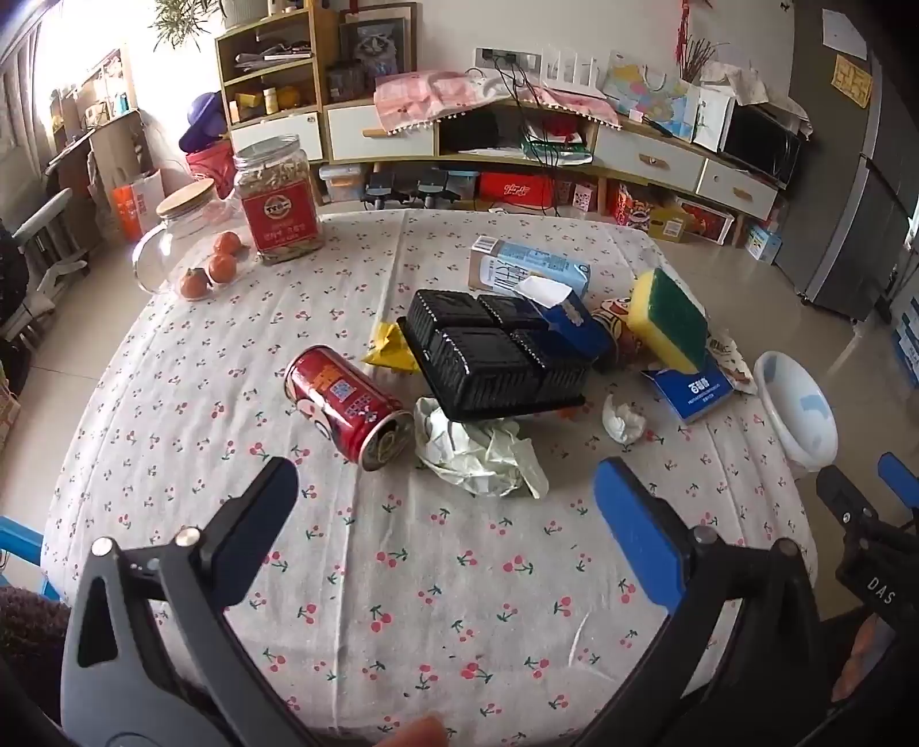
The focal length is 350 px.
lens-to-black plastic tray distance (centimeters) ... 20.4
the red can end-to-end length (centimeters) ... 9.7
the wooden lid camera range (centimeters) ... 30.0
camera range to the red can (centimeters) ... 20.2
